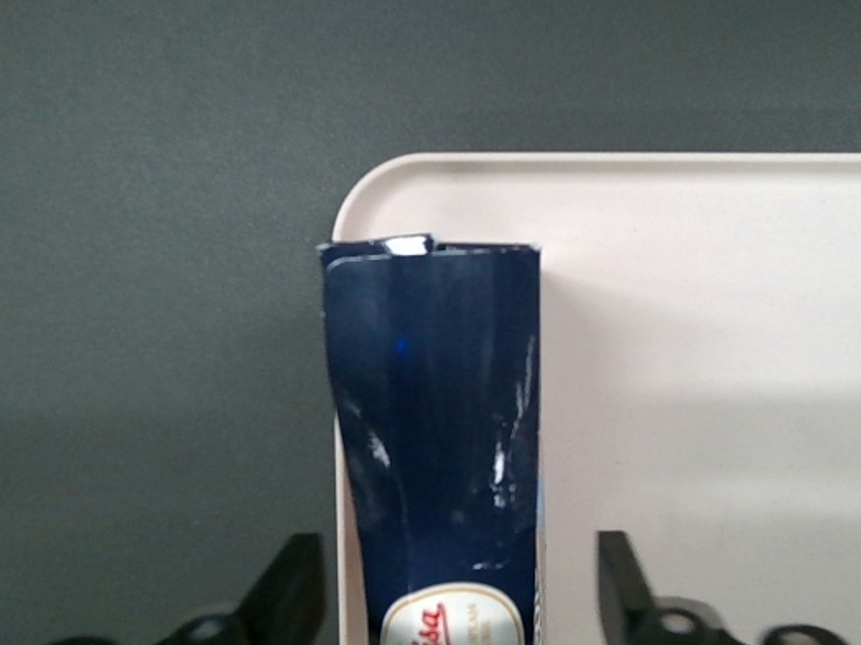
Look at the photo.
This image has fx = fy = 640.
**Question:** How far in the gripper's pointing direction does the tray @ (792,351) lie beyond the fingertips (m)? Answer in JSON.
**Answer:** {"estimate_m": 0.036}

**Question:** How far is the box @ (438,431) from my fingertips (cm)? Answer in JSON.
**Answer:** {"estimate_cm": 4.7}

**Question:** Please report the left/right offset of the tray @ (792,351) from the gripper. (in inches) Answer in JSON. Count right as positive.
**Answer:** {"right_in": 4.0}

